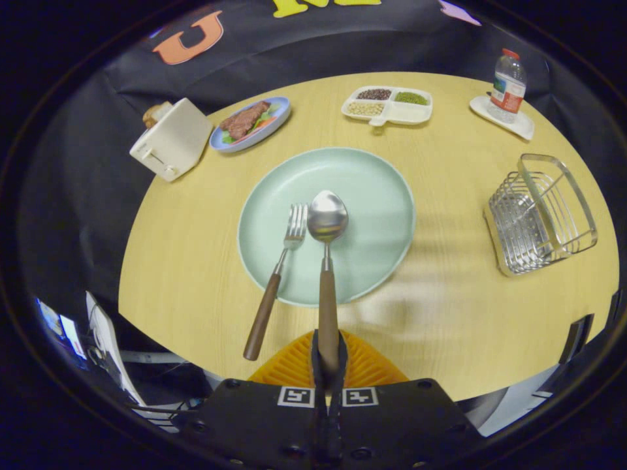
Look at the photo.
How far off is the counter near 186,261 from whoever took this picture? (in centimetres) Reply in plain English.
The estimated depth of the counter near 186,261 from the camera is 29.5 cm.

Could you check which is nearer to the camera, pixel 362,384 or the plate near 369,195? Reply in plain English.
Depth-wise, of pixel 362,384 and the plate near 369,195, the nearer is pixel 362,384.

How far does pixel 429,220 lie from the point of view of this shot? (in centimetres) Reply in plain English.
The distance from the camera to pixel 429,220 is 20.7 cm.

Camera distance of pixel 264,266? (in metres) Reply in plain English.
Pixel 264,266 has a depth from the camera of 0.234 m.

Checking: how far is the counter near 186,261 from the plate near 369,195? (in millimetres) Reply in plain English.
The counter near 186,261 and the plate near 369,195 sit about 297 mm from each other.

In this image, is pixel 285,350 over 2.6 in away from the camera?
Yep.

